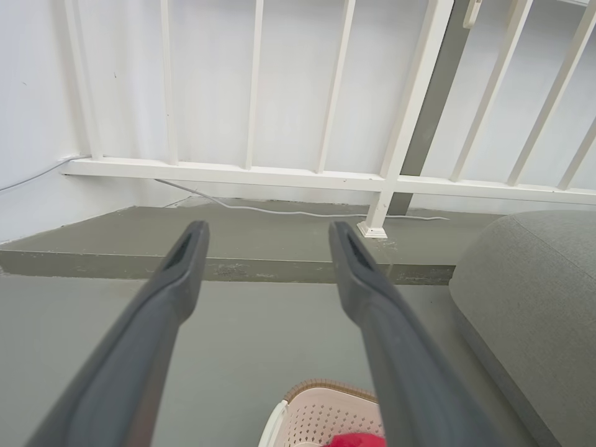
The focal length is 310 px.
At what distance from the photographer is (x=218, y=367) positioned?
58.5 cm

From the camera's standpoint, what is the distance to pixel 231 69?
2.823ft

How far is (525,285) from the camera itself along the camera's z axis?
54.6 cm

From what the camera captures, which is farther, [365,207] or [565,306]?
[365,207]

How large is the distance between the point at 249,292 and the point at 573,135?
108.1cm

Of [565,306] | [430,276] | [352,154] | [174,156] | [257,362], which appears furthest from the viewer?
[352,154]

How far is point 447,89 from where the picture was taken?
94.7cm

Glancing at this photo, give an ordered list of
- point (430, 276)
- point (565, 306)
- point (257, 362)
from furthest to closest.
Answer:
point (430, 276)
point (257, 362)
point (565, 306)

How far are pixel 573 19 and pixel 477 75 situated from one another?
266mm

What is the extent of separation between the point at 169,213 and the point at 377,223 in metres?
0.625

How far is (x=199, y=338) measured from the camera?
2.067 feet

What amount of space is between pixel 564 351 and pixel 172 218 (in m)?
0.871

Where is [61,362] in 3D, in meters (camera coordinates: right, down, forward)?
(-0.449, 0.268, 0.524)

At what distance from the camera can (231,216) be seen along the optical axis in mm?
927

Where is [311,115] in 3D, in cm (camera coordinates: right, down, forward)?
(4.3, -35.0, 98.1)

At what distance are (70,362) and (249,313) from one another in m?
0.371

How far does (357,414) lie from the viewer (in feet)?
1.513

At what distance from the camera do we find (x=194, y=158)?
0.973 m

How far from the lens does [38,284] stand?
0.659 meters

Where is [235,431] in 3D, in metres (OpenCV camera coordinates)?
(-0.102, 0.345, 0.497)

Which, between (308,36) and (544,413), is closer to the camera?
(544,413)

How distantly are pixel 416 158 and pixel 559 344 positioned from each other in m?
0.691

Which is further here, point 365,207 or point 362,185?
point 365,207
